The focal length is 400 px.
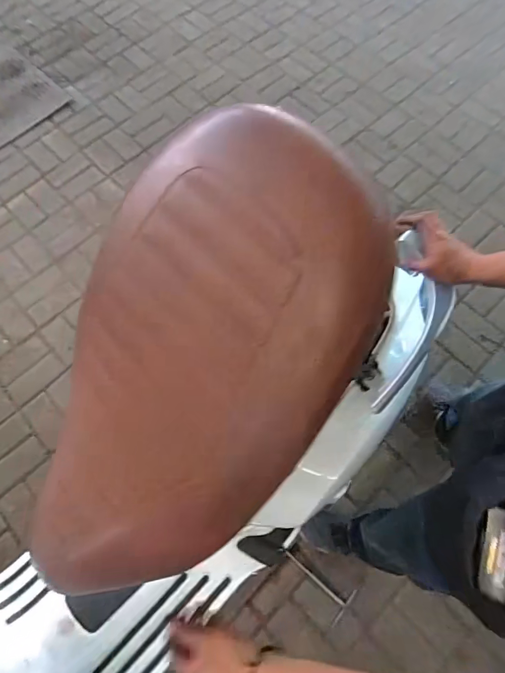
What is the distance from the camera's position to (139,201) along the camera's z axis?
16.30 inches

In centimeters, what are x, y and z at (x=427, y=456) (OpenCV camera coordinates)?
(56.7, 38.8, 130.8)

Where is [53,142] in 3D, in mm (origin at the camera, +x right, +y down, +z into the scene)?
(-964, -938, 1953)

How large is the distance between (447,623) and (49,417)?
1.430 meters

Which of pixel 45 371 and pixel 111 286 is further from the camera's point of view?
pixel 45 371

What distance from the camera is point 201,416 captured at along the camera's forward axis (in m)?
0.395

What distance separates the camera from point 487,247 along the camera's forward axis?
1673 millimetres

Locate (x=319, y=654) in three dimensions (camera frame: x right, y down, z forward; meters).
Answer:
(0.188, 0.886, 1.126)

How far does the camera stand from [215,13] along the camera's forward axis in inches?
87.76

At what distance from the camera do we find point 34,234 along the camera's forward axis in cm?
180.3

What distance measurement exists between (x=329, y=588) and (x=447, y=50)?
2.434 meters

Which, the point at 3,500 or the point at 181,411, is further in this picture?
the point at 3,500

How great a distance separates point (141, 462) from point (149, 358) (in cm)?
11.6

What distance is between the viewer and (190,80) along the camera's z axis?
2016 mm

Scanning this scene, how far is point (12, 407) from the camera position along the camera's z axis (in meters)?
1.481

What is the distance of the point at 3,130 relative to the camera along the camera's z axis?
2120mm

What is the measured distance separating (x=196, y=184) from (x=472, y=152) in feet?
6.101

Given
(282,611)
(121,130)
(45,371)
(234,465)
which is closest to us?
(234,465)

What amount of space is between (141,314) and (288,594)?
44.99 inches

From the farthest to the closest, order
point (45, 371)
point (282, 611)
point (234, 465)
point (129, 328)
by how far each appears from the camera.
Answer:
point (45, 371)
point (282, 611)
point (129, 328)
point (234, 465)

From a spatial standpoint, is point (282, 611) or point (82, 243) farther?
point (82, 243)

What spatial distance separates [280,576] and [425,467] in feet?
1.870

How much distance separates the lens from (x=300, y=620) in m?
1.177
